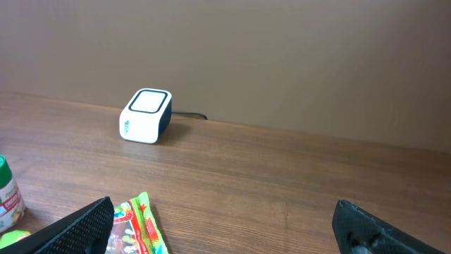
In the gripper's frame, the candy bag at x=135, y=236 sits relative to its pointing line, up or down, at 150 mm down.
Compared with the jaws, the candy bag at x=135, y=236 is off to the left.
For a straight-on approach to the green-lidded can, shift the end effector 267 mm to the left and 150 mm down.
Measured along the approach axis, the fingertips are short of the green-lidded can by 146 mm.
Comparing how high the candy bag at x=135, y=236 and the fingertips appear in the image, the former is lower.
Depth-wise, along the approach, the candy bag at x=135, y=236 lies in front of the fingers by 110 mm.
